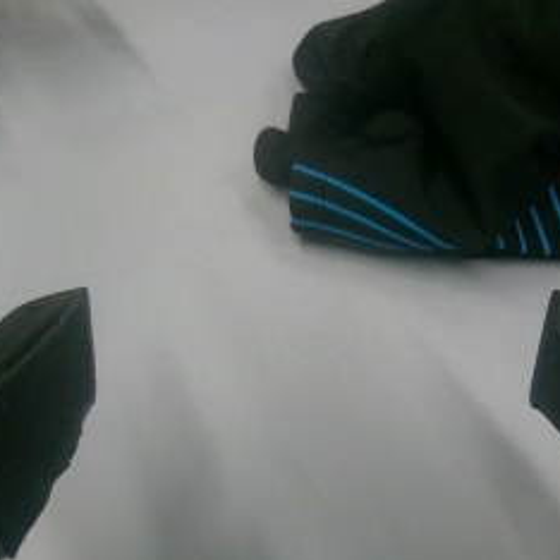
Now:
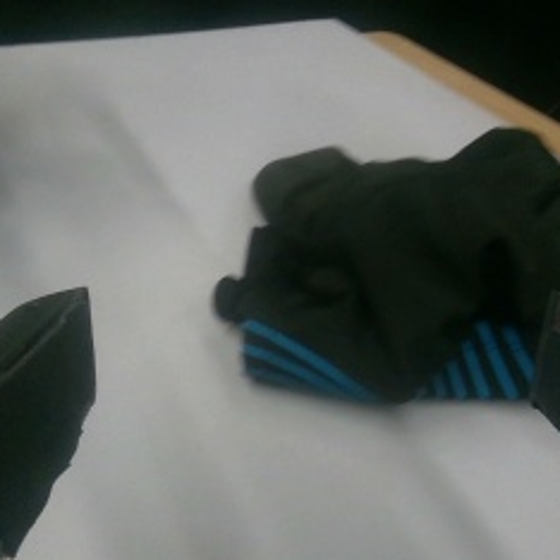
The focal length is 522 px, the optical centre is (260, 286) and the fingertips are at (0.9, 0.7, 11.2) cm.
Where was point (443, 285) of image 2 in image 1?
[534, 102]
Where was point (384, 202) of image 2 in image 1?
[458, 9]
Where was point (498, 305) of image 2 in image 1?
out of view
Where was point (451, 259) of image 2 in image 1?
[544, 66]
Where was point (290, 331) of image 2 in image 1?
[345, 175]
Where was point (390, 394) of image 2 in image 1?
[467, 243]
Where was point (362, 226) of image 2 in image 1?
[432, 39]
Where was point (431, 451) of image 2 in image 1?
[514, 312]
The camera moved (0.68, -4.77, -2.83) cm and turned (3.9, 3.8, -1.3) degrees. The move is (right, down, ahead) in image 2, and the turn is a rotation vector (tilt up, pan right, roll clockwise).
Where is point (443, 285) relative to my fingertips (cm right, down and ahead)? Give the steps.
Match in image 1: (534, 102)
Lens distortion: small
Without the rotation = (534, 102) rotated by (-3.9, -3.8, 1.3) degrees = (490, 152)
Parallax in y = 152 − 285 = -133 px
Pixels from centre = 152 − 286 = -134 px
Depth = (focal length × move down − pixels from centre × move ahead) / parallax = (522 × (-4.77) − (-134) × (-2.83)) / (-133) = (-2489.94 − 379.22) / (-133) = -2869.16 / (-133) = 21.6 cm
Right of the camera = (x − centre x) × depth / focal length = (443 − 260) × 21.6 / 522 = 7.6 cm
Down from the camera = (y − centre y) × depth / focal length = (285 − 286) × 21.6 / 522 = 0.0 cm
From the fingertips = (right, down, depth) − fingertips = (7.6, 0.0, 21.6) − (0.9, 0.7, 11.2) = (6.7, -0.7, 10.4) cm
Between the fingers? no
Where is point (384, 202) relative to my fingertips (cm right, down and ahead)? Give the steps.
Match in image 1: (458, 9)
Lens distortion: small
Without the rotation = (458, 9) rotated by (-3.9, -3.8, 1.3) degrees = (419, 62)
Parallax in y = 62 − 202 = -140 px
Pixels from centre = 62 − 286 = -224 px
Depth = (focal length × move down − pixels from centre × move ahead) / parallax = (522 × (-4.77) − (-224) × (-2.83)) / (-140) = (-2489.94 − 633.92) / (-140) = -3123.86 / (-140) = 22.3 cm
Right of the camera = (x − centre x) × depth / focal length = (384 − 260) × 22.3 / 522 = 5.3 cm
Down from the camera = (y − centre y) × depth / focal length = (202 − 286) × 22.3 / 522 = -3.6 cm
From the fingertips = (right, down, depth) − fingertips = (5.3, -3.6, 22.3) − (0.9, 0.7, 11.2) = (4.4, -4.3, 11.1) cm
Between the fingers? no
